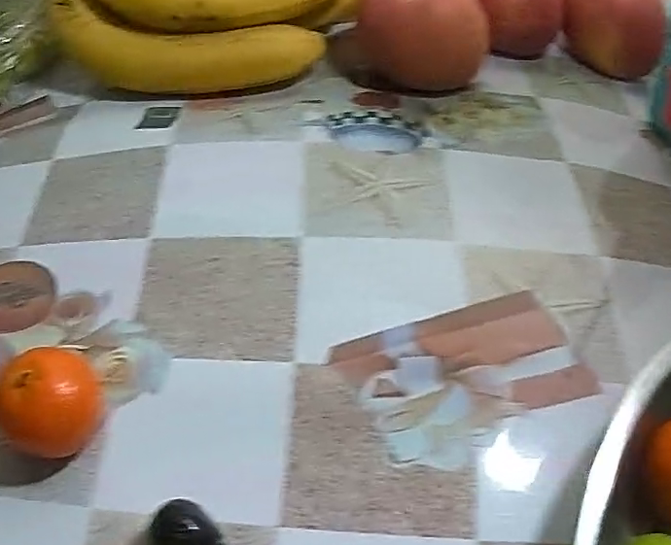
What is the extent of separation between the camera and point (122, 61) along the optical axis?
12.36 inches

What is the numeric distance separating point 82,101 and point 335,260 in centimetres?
20.2

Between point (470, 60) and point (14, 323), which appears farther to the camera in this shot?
point (470, 60)

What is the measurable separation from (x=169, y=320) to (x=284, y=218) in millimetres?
69

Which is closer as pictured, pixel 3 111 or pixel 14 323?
pixel 14 323

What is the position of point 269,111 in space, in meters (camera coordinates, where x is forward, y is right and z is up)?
(0.312, -0.031, 0.087)

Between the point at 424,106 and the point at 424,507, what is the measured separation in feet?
0.698

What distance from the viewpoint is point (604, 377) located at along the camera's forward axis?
8.49 inches

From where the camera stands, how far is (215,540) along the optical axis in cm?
15.9

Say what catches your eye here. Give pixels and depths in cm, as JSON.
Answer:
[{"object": "glossy checkered tablecloth", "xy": [220, 309], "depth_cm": 23.3}, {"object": "loose orange", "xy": [46, 400], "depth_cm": 17.3}]

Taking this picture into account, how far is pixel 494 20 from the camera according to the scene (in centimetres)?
33.8

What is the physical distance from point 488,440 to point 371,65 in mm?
216

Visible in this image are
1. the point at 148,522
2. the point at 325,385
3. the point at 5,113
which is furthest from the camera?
the point at 5,113

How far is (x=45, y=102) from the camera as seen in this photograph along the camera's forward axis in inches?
13.45

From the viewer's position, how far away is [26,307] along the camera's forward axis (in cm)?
23.6

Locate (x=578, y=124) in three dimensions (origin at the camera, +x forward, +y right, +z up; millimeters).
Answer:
(316, 140, 90)

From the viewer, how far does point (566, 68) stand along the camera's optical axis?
14.17 inches

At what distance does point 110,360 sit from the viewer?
0.218 m
